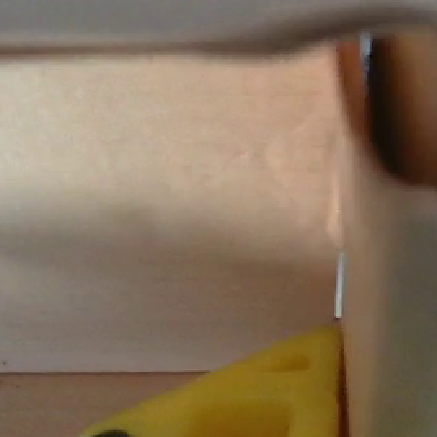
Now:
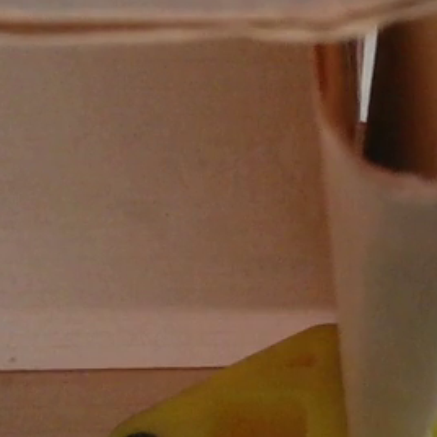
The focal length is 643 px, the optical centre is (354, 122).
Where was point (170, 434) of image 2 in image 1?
on the gripper
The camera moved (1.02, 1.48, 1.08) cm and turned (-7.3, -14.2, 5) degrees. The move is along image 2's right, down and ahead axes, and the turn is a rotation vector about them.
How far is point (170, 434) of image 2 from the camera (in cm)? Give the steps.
In image 1: it moves with the camera, so can't triangulate
Depth by eye ≈ 6.4 cm
